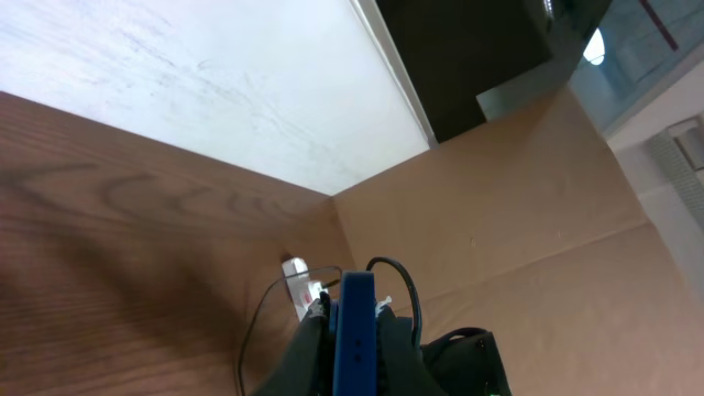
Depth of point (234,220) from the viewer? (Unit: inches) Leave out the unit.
25.9

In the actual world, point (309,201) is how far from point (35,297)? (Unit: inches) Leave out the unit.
28.5

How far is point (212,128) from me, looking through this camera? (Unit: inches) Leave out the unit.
22.7

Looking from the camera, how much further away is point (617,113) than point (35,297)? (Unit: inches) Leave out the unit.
87.0

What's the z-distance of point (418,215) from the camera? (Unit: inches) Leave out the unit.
42.8

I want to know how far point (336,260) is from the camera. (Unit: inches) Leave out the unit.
40.5

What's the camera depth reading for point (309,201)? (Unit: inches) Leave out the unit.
40.2

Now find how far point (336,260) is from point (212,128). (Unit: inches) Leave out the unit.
22.2

